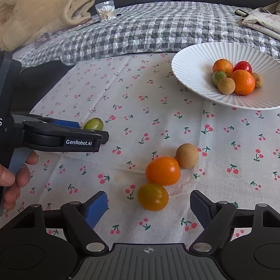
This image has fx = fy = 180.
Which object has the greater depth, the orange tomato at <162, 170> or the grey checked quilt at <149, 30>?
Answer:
the grey checked quilt
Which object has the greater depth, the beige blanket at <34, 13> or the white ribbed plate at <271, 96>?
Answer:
the beige blanket
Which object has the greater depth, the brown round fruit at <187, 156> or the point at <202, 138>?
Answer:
the point at <202, 138>
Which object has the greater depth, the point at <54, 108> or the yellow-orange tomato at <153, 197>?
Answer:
the point at <54, 108>
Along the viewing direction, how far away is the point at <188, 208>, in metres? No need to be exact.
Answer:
0.18 metres
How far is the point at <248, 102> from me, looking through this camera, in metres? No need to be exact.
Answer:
0.22 metres
